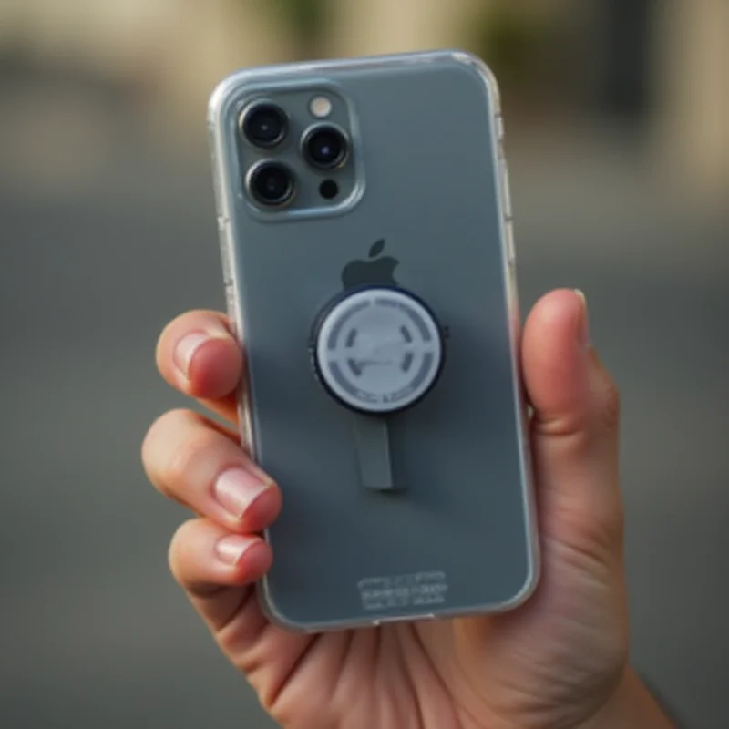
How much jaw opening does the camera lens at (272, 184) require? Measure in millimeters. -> 13 millimeters
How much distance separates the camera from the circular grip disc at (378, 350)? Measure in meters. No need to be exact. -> 0.49 meters
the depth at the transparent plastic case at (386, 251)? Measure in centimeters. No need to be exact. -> 48 centimeters
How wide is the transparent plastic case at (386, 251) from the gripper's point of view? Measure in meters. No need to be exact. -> 0.07 meters
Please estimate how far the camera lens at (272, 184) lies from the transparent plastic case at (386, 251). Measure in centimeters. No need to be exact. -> 4 centimeters
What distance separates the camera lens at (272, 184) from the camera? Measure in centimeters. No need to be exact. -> 49 centimeters
